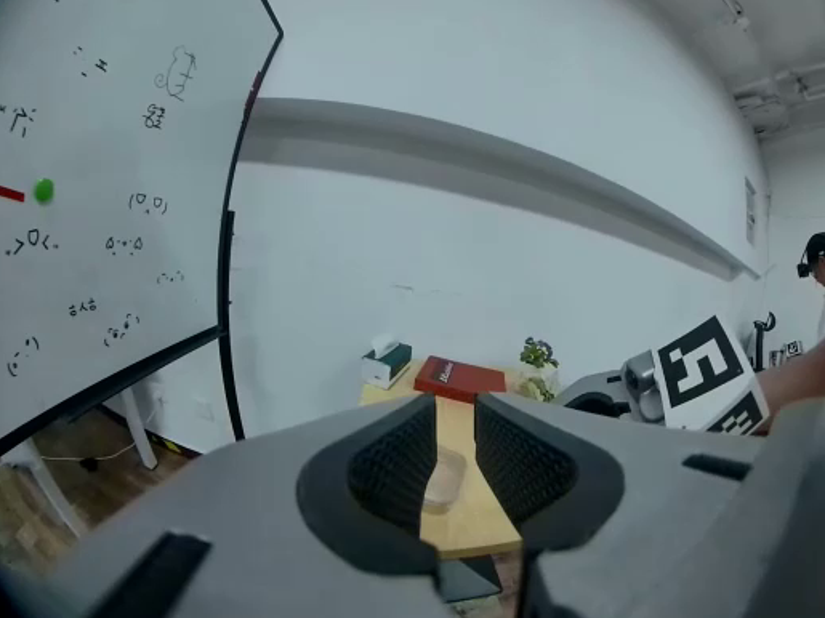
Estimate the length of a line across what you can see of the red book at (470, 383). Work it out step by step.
True size ~ 24.3 cm
Endpoints: (419, 373), (506, 391)
Apparent size = sqrt((506 - 419)**2 + (391 - 373)**2) = 89 px
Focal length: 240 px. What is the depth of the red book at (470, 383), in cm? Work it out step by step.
Depth = focal length * true size / apparent size = 240 * 24.3 / 89 = 65.5 cm
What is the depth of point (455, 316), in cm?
82.1
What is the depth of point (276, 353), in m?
0.705
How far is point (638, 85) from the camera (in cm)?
71.8
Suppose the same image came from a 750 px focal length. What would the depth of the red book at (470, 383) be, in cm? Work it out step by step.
Depth = focal length * true size / apparent size = 750 * 24.3 / 89 = 204.8 cm
